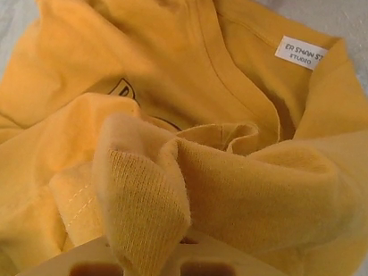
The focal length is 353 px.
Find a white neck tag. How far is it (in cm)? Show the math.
Pixel: (301, 52)
Opposite edges: (280, 45), (320, 60)
Apparent size = sqrt((320 - 280)^2 + (60 - 45)^2) = 43 px
Actual size ≈ 3.1 cm
Depth = focal length * actual size / apparent size = 353 * 3.1 / 43 = 25.4 cm
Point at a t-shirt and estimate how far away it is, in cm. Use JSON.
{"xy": [47, 134], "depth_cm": 33.0}
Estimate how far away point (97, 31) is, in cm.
32.3
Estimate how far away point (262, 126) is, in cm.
25.6
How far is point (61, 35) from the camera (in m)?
0.345
